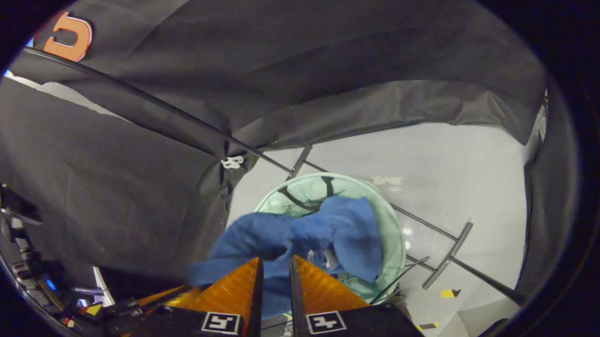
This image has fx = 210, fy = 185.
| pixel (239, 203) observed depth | 1073 millimetres |
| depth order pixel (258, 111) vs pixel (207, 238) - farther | pixel (207, 238) |
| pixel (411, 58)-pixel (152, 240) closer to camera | pixel (411, 58) |
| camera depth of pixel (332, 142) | 893 millimetres |
